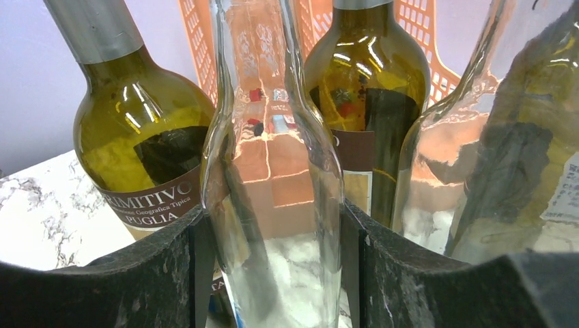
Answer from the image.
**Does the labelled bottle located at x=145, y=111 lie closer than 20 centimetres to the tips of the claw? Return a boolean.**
True

